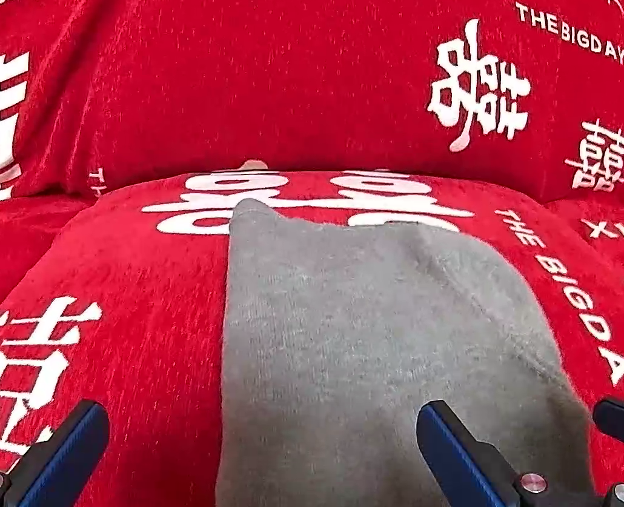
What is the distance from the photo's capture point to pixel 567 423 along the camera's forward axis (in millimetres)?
143

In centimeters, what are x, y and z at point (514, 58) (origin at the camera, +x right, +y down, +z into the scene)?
(33.8, -32.2, 48.5)

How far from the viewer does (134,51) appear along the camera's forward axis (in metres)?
0.430

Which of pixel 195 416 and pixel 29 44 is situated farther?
pixel 29 44

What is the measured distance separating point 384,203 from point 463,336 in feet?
0.876

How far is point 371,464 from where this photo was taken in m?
0.133

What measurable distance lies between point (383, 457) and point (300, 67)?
46.1cm

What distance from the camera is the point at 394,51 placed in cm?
45.9

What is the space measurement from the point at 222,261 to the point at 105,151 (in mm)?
329

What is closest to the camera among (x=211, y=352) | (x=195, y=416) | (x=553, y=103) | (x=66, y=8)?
(x=195, y=416)

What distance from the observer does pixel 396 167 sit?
0.552m

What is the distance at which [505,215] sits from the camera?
44.7 centimetres

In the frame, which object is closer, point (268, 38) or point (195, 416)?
point (195, 416)

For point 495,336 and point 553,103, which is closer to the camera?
point 495,336

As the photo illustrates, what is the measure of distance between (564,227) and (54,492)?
61.4cm

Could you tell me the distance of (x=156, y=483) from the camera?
155 mm

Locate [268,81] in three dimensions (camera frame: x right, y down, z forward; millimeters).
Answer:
(-51, -229, 457)

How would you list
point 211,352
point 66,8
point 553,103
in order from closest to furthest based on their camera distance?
1. point 211,352
2. point 66,8
3. point 553,103

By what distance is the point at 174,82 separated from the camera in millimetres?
446

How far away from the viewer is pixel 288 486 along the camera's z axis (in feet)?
0.408

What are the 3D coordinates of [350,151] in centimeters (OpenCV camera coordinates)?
(5.7, -14.7, 52.5)

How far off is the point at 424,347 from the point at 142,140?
0.470 m

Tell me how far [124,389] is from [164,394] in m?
0.027
